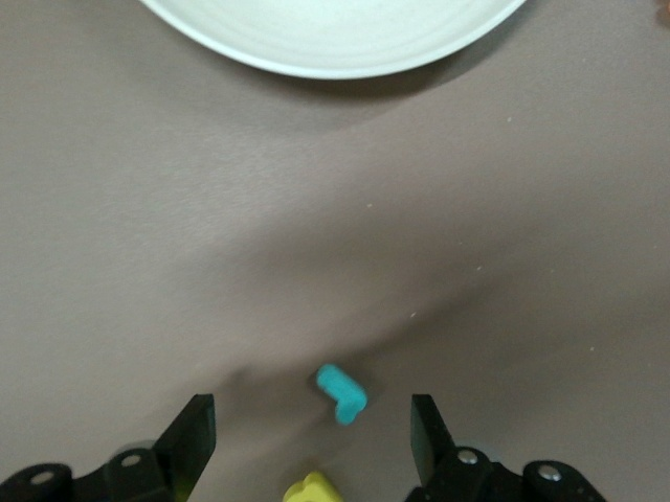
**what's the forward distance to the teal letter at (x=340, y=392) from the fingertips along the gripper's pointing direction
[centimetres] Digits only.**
1.6

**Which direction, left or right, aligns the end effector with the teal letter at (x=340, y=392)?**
right

